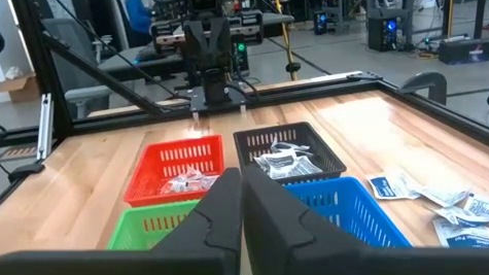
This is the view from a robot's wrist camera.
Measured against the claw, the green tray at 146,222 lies left.
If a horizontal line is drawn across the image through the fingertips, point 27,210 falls below it.
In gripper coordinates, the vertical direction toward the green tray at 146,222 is down.
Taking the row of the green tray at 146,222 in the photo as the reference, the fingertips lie above it.
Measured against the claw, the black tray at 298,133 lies right.
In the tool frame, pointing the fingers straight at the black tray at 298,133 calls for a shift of 11.4 cm right and 13.0 cm down.
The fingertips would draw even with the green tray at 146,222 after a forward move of 18.6 cm.
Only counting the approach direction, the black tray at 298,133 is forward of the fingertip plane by 35.6 cm.
